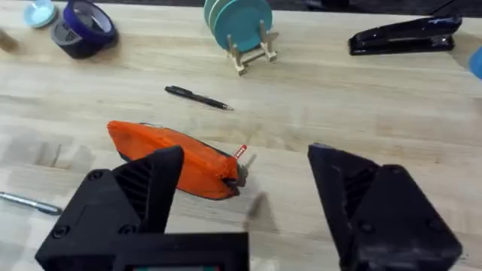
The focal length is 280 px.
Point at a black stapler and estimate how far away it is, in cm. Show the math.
Location: (406, 34)
Edge pixels: (405, 22), (406, 53)
Apparent span = sqrt((406 - 405)^2 + (53 - 22)^2) = 31 px
Actual span ≈ 5.9 cm
Depth = focal length * actual span / apparent span = 280 * 5.9 / 31 = 53.3 cm
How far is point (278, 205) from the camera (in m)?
0.444
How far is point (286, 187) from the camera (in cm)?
45.3
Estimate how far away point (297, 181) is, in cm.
45.4
